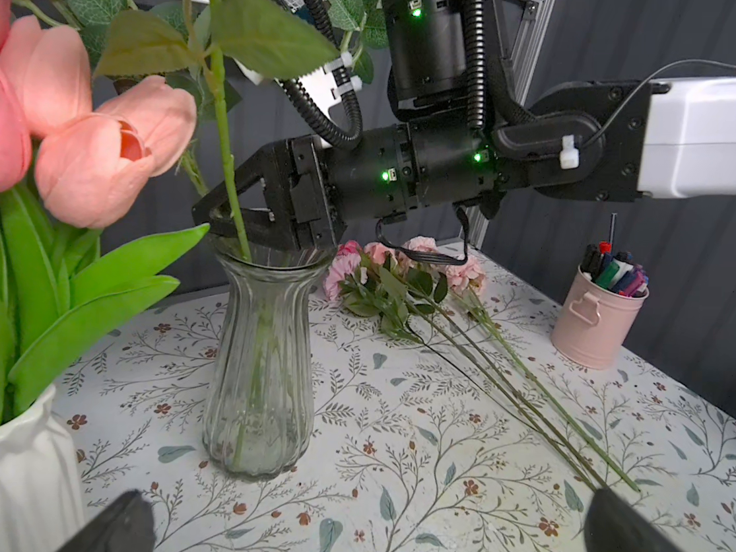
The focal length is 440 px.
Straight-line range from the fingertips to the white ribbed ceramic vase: 21.9 centimetres.
